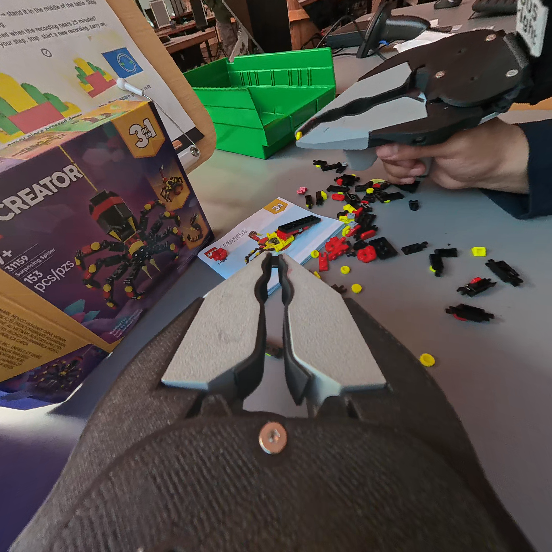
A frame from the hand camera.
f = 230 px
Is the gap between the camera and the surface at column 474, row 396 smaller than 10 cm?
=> no
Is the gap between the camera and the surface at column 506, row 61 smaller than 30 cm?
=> yes
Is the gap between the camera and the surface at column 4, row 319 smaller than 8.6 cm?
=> no
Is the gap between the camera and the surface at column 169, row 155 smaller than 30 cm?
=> yes
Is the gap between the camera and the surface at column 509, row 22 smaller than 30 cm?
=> no
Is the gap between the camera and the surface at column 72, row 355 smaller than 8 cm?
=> no
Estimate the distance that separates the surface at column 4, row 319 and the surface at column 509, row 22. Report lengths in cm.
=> 112.0
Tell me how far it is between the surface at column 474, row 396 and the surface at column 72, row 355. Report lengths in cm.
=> 28.0
